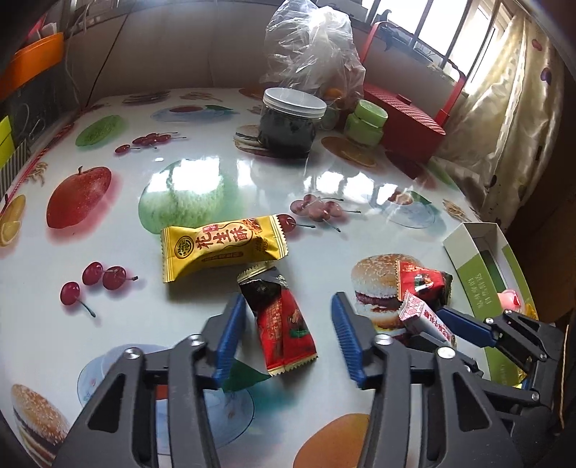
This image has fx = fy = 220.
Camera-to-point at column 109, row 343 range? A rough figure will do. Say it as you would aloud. Nine centimetres
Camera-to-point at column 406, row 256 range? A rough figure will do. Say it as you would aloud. Eighteen centimetres
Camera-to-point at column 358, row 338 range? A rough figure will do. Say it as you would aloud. Eight centimetres
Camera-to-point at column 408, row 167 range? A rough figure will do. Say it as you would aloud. Thirty centimetres
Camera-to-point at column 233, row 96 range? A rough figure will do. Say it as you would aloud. Thirty-two centimetres
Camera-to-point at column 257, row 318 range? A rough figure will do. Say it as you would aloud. Eleven centimetres
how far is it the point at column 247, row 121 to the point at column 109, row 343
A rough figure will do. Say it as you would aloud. Twenty-nine centimetres
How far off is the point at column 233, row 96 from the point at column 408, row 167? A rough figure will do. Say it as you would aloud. Thirty-two centimetres
